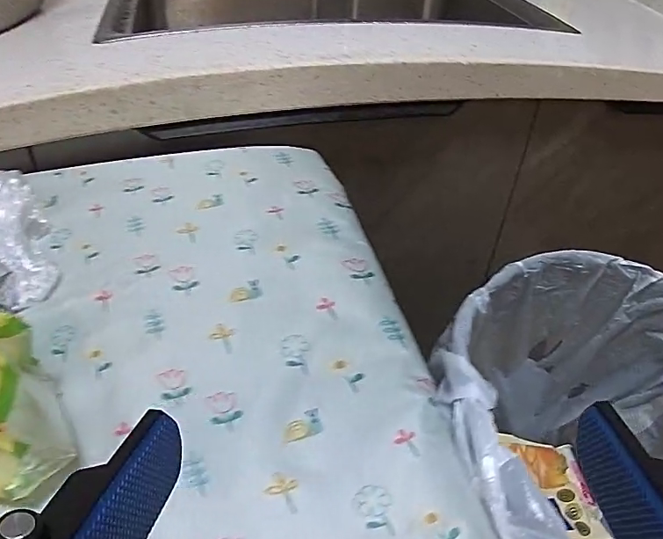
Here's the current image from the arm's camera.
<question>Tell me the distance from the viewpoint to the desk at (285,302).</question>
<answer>32 centimeters.</answer>
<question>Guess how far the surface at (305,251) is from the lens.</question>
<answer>35 centimeters.</answer>
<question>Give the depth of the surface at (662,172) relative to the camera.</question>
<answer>68 centimeters.</answer>
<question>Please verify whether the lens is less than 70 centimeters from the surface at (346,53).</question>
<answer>Yes.</answer>
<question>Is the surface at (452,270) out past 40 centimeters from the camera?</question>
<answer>Yes.</answer>
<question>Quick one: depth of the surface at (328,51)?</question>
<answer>45 centimeters.</answer>
